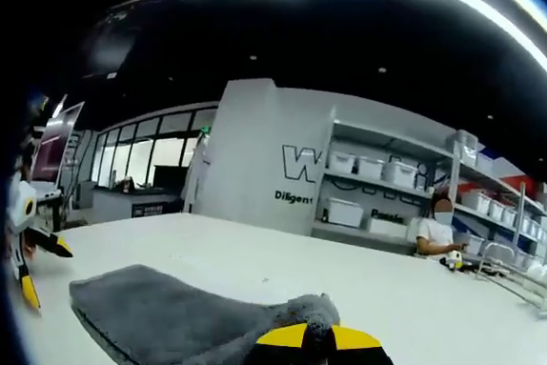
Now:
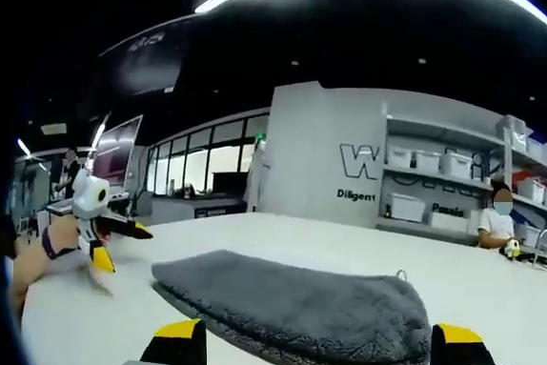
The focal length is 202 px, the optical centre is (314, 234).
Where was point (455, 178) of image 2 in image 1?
[398, 186]
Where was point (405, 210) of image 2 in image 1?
[342, 214]
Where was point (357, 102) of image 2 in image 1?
[307, 104]
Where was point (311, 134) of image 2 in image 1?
[255, 133]
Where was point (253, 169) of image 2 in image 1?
[193, 164]
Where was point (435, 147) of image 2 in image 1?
[380, 154]
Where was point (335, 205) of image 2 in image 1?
[272, 206]
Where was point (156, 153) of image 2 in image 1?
[104, 140]
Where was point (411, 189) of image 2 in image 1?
[350, 194]
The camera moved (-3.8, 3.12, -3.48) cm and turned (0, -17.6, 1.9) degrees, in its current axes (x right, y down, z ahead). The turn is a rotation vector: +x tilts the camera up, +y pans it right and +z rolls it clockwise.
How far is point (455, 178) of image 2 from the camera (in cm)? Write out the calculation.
Same point in image 1: (398, 186)
Lens distortion: too large to triangulate
Depth ≈ 161.2 cm
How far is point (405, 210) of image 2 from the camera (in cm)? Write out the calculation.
Same point in image 1: (342, 214)
Lens distortion: too large to triangulate
Depth ≈ 207.1 cm
